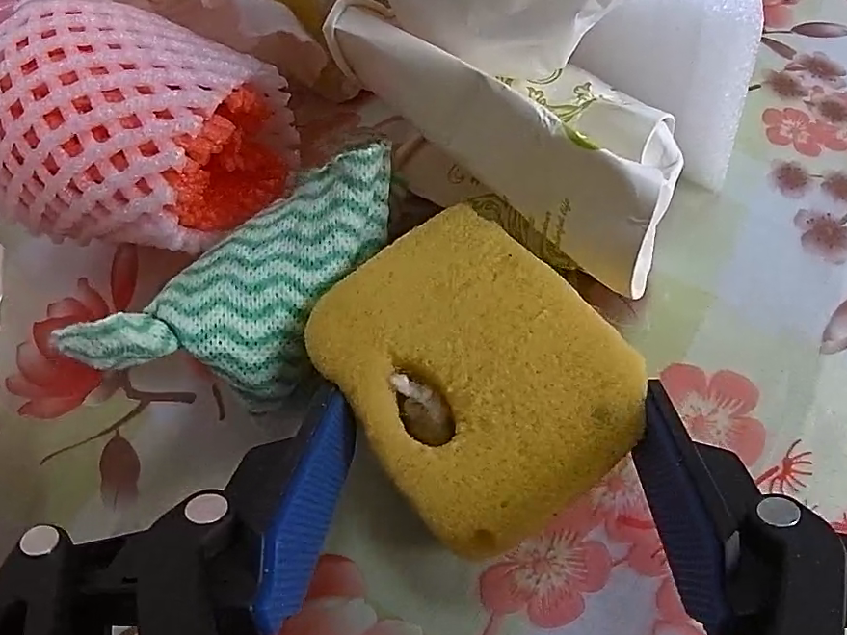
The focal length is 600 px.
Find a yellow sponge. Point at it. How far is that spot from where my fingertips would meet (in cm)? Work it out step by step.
Where the fingertips would meet: at (496, 413), depth ≈ 12.9 cm
Yellow sponge: at (477, 365), depth ≈ 11.5 cm
Ahead = object depth - fingertip depth = 11.5 - 12.9 = -1.4 cm
Right of the fingertips ≈ -0.4 cm
Down from the fingertips ≈ -1.4 cm
Total distance = √(ahead² + right² + down²) = √((-1.4)² + (-0.4)² + (-1.4)²) = 2.0 cm
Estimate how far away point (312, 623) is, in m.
0.114
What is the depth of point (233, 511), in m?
0.074
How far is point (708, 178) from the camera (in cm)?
17.2
